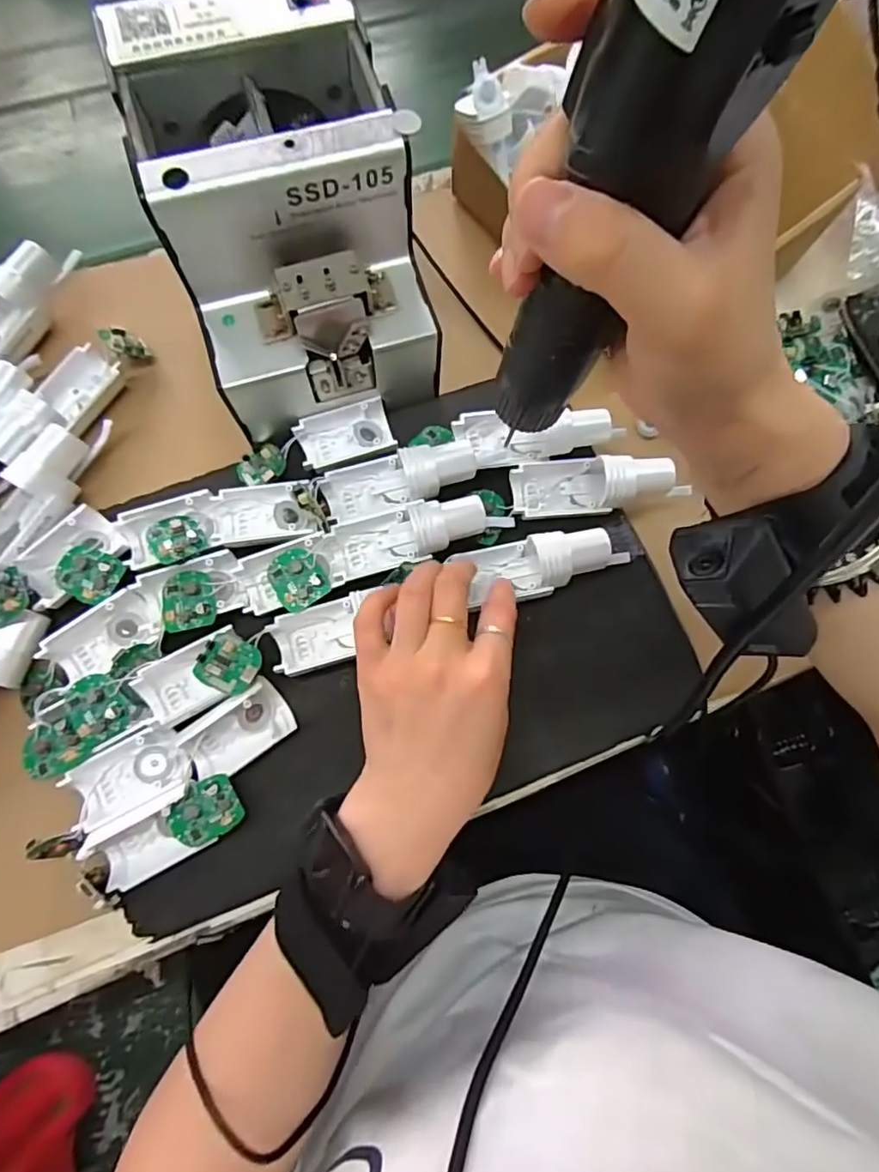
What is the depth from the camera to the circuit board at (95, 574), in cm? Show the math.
Opposite edges: (61, 556), (116, 590)
Real size across the line of sight: about 3.6 cm
Apparent size = sqrt((116 - 61)^2 + (590 - 556)^2) = 65 px
Focal length: about 580 px
Distance from the camera = focal length * real size / apparent size = 580 * 3.6 / 65 = 32.1 cm
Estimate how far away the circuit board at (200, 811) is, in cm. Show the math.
Opposite edges: (169, 830), (238, 796)
Real size across the line of sight: about 4.0 cm
Apparent size = sqrt((238 - 169)^2 + (830 - 796)^2) = 77 px
Distance from the camera = focal length * real size / apparent size = 580 * 4.0 / 77 = 30.1 cm
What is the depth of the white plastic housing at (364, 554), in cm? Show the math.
Opposite edges: (243, 593), (485, 507)
Real size across the line of sight: about 14.8 cm
Apparent size = sqrt((485 - 243)^2 + (593 - 507)^2) = 257 px
Distance from the camera = focal length * real size / apparent size = 580 * 14.8 / 257 = 33.4 cm
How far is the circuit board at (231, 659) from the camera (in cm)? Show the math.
Opposite edges: (203, 648), (256, 679)
Real size across the line of sight: about 3.3 cm
Apparent size = sqrt((256 - 203)^2 + (679 - 648)^2) = 61 px
Distance from the camera = focal length * real size / apparent size = 580 * 3.3 / 61 = 31.4 cm
